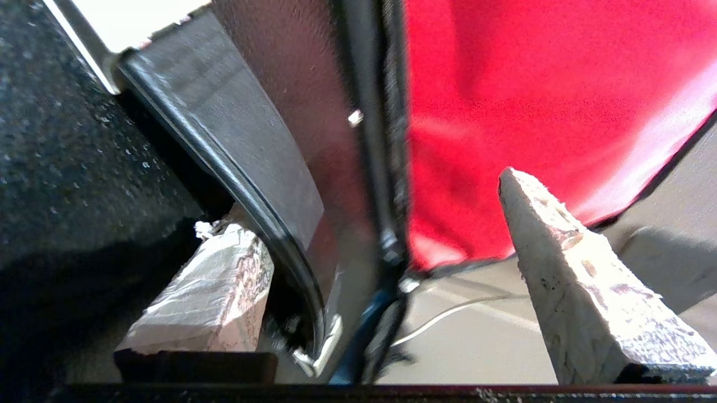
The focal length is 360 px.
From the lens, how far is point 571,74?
18.7 centimetres
